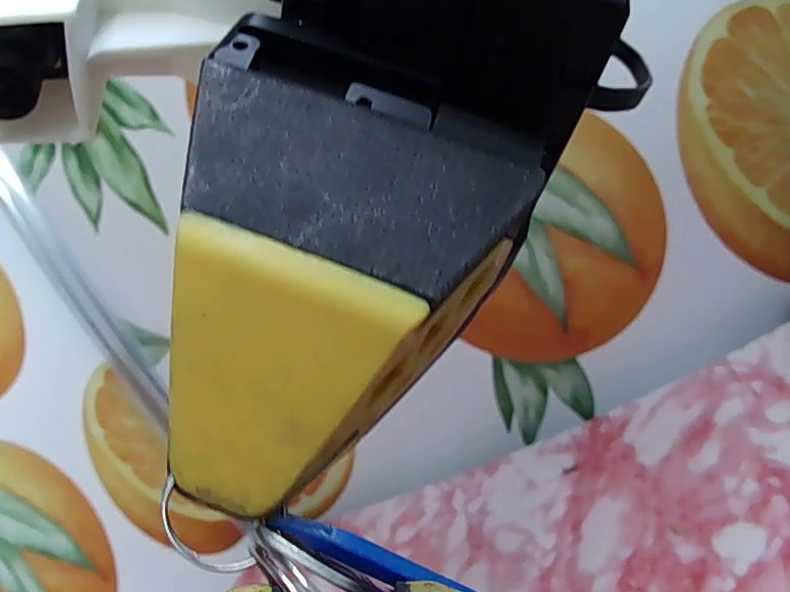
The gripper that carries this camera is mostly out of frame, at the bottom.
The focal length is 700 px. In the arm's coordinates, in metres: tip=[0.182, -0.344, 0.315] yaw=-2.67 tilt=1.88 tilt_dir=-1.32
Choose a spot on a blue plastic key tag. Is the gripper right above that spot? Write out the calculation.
Blue plastic key tag: pixel (336, 550)
Where the gripper would land: (300, 586)
Offset right in the picture ≈ 0.005 m
Offset up in the picture ≈ 0.006 m
Picture right, in the arm's axes = (cos(yaw), sin(yaw)) = (cos(-2.67), sin(-2.67)) = (-0.891, -0.454)
Picture up, in the arm's axes = (-sin(yaw), cos(yaw)) = (0.454, -0.891)
Move = offset right · picture right + offset up · picture up = 0.005 · (-0.891, -0.454) + 0.006 · (0.454, -0.891) = (-0.002, -0.008) m
New position = tip + move = (0.182, -0.344) + (-0.002, -0.008) = (0.180, -0.352) m
Distance to move = √((-0.002)² + (-0.008)²) = 0.008 m
Lined up (within 0.02 m)? 0.008 < 0.02, so yes
